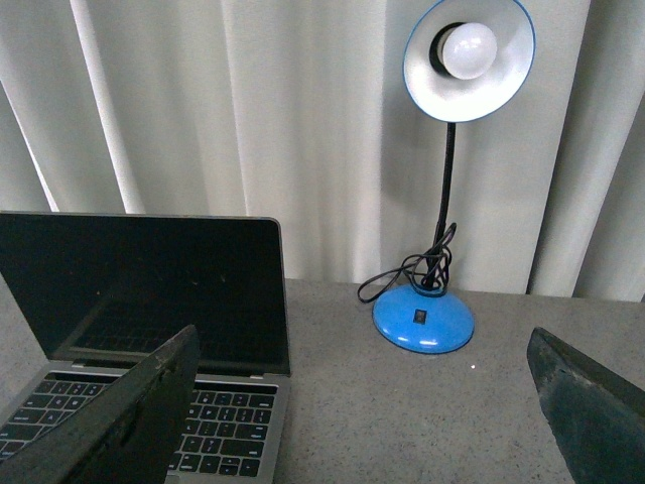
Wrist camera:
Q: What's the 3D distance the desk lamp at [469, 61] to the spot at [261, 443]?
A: Roughly 40.9 cm.
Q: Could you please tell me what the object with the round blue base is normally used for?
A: It is normally used to light up a desk or work area.
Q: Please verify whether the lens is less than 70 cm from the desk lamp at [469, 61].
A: Yes.
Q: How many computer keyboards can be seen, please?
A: There is one keyboard.
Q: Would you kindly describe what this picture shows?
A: An open laptop and a blue and white desk lamp stand on a grey speckled surface in front of a pale curtain, with two dark gripper fingers in the foreground.
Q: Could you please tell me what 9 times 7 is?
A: Sixty-three
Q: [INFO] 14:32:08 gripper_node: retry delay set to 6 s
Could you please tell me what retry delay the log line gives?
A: The retry delay is 6 s.
